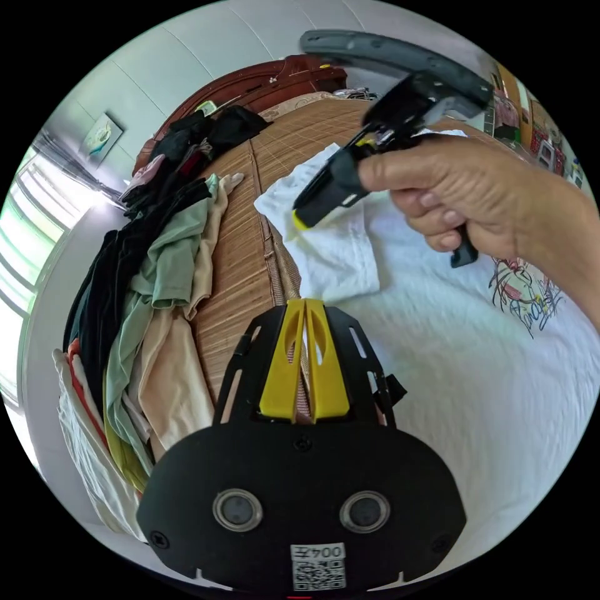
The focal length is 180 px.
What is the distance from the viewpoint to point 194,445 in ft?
0.13

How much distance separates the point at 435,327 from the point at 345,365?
143mm

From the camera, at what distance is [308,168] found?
1.081 ft

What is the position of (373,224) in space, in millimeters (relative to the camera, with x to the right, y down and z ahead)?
(102, -119, 225)

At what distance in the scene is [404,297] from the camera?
177 mm

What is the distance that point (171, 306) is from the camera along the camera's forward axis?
0.956ft

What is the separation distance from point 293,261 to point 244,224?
0.19m

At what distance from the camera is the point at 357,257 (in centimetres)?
20.5

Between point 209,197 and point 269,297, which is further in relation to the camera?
point 209,197

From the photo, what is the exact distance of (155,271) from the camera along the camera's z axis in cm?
28.5

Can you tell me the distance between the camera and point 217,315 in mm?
282

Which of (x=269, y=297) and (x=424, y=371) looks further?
(x=269, y=297)

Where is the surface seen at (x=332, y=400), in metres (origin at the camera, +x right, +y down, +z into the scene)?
(0.012, 0.037, 0.064)

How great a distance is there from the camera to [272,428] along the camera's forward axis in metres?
0.05

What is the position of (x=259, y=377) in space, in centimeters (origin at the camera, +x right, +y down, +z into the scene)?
(-1.8, 3.0, 7.2)

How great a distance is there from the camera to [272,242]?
292mm

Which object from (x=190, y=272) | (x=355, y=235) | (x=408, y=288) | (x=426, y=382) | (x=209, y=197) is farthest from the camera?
(x=209, y=197)

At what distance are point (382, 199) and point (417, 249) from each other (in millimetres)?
111

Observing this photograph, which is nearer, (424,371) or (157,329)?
(424,371)

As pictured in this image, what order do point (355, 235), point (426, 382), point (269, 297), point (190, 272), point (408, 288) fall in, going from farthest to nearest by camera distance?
point (190, 272) > point (269, 297) > point (355, 235) > point (408, 288) > point (426, 382)

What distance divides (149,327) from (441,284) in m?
0.47

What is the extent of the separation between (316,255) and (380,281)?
8.8 centimetres

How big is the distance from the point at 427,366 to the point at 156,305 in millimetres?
404
